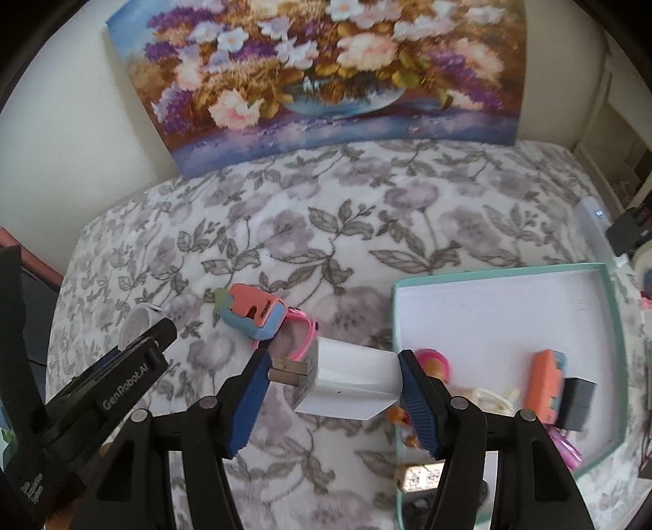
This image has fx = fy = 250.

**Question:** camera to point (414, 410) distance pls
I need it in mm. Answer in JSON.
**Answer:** {"estimate_mm": 84}

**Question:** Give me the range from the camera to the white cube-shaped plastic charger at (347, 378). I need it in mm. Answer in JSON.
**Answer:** {"estimate_mm": 98}

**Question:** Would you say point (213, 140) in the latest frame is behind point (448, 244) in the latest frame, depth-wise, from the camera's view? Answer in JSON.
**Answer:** {"estimate": true}

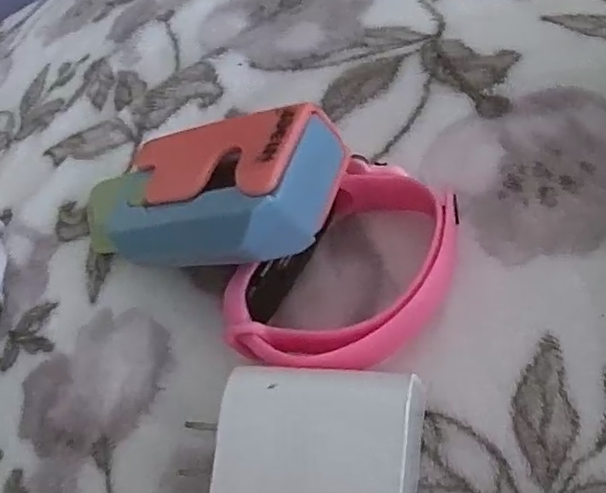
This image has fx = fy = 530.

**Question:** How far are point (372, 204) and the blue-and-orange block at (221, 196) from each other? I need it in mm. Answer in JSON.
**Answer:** {"estimate_mm": 45}

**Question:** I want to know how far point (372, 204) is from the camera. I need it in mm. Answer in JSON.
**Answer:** {"estimate_mm": 149}

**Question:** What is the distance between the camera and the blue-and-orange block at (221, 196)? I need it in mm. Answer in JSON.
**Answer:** {"estimate_mm": 126}

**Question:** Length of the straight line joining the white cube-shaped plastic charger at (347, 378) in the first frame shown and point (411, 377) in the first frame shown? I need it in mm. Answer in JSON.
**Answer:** {"estimate_mm": 26}

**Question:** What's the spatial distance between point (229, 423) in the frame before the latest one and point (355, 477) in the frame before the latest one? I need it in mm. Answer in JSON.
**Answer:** {"estimate_mm": 179}

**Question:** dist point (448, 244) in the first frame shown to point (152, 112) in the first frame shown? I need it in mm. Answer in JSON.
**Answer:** {"estimate_mm": 487}

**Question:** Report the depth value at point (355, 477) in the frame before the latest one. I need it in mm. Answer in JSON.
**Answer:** {"estimate_mm": 177}

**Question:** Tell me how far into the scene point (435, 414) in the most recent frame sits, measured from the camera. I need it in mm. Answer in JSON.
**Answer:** {"estimate_mm": 120}

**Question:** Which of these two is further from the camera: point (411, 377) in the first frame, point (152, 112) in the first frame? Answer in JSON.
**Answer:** {"estimate": "point (152, 112) in the first frame"}

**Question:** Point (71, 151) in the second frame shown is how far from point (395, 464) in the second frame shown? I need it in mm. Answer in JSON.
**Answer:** {"estimate_mm": 189}

